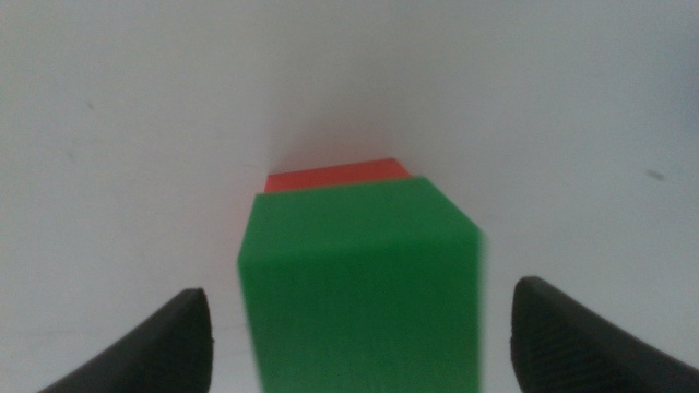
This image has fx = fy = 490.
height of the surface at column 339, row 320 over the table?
Approximately 6.5 cm
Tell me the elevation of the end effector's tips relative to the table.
Approximately 7.2 cm
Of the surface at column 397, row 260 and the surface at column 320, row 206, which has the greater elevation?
The surface at column 397, row 260
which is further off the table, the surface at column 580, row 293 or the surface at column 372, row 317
The surface at column 372, row 317
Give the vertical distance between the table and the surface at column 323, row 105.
Approximately 0.0 cm
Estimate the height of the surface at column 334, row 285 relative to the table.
Approximately 6.5 cm
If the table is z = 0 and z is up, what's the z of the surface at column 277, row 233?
Approximately 4.9 cm
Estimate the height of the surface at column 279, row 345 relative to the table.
Approximately 6.6 cm
